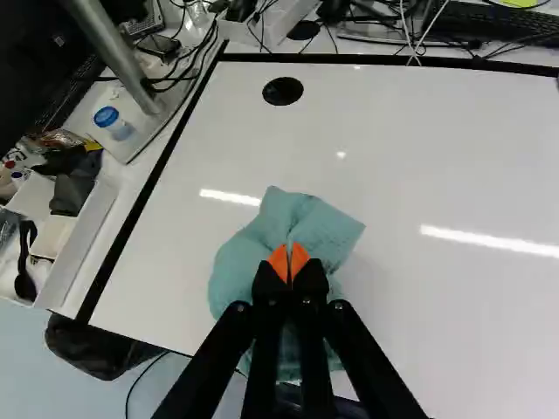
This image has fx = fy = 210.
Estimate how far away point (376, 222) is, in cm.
29.6
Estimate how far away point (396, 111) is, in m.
0.376
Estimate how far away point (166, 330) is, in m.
0.262
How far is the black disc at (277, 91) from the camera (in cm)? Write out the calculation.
Actual size ≈ 8.1 cm
Opposite edges: (263, 91), (302, 91)
Size in pixels = 302 − 263 = 39 px
Distance from the camera = focal length × actual size / size in pixels = 210 × 8.1 / 39 = 43.6 cm
